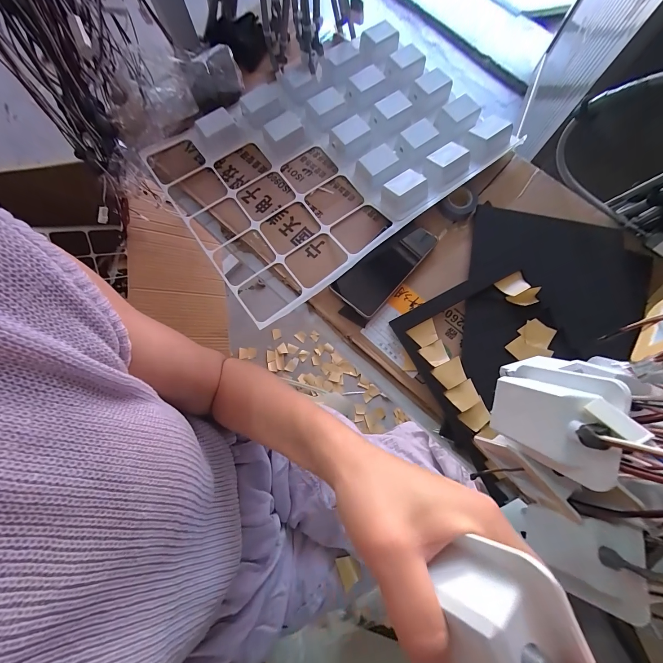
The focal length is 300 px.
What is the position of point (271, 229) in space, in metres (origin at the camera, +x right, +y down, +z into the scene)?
(-0.092, -0.158, 0.460)

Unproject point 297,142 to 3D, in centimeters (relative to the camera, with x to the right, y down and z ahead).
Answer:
(-5.5, -30.1, 47.4)

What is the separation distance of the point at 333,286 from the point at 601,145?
972 mm

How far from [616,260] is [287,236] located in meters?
0.48

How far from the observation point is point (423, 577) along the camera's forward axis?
130mm

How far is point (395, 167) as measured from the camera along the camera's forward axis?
17.69 inches

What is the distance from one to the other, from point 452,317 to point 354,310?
141 millimetres

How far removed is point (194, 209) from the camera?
0.47 m

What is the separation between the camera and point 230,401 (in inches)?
12.32

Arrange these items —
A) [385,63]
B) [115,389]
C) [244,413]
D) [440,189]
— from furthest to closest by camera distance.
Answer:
[385,63] > [440,189] > [244,413] > [115,389]

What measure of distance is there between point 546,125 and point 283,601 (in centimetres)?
131.8

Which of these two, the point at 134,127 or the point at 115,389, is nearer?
the point at 115,389

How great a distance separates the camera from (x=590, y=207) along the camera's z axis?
0.47 meters

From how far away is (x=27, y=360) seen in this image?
14.9 centimetres

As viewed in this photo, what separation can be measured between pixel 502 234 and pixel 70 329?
0.49m

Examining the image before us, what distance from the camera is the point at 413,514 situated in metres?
0.15

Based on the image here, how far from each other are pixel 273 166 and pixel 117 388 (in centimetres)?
42.2

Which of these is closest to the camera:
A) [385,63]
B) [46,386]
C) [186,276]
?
[46,386]

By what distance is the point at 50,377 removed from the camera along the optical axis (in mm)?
157

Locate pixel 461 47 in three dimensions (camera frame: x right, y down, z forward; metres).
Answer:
(0.573, -1.246, 1.308)

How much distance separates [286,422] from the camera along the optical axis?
0.803 ft

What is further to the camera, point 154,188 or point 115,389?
point 154,188
